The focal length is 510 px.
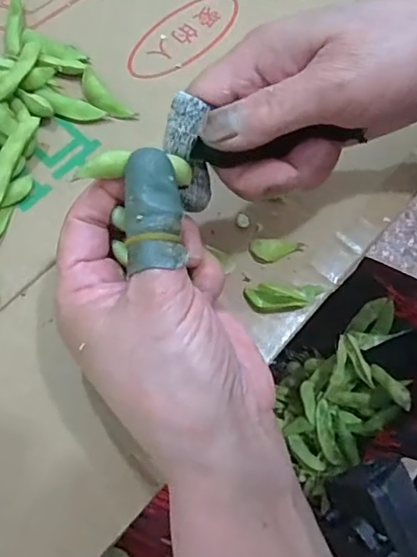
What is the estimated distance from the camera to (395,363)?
464 mm

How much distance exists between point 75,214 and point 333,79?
11.7 centimetres

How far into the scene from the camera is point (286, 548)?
19.8 centimetres

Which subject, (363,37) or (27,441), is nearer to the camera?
(363,37)

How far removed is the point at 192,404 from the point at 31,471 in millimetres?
106

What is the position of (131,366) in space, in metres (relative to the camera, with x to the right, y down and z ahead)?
(-0.028, 0.030, 0.185)

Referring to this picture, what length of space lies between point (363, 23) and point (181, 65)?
158mm

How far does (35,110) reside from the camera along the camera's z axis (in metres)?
0.29

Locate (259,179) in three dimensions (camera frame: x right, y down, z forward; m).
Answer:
(0.022, -0.043, 0.220)

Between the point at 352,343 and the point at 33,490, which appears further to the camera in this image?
the point at 352,343

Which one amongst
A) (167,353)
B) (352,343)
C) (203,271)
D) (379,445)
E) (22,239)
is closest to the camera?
(167,353)

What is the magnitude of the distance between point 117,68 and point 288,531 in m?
0.27

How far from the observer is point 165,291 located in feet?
0.62

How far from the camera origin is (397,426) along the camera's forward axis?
42.7cm

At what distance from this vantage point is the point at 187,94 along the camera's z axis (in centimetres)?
21.4

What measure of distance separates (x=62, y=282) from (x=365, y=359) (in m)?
0.33

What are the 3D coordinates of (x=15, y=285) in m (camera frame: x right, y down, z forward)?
(-0.102, 0.004, 0.268)

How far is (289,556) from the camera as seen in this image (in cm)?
19.8

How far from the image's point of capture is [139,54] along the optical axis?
1.056 ft

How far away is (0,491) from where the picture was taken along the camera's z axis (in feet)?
0.79

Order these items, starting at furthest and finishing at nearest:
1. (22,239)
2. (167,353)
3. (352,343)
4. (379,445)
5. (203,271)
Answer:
1. (352,343)
2. (379,445)
3. (22,239)
4. (203,271)
5. (167,353)

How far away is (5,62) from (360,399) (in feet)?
1.26
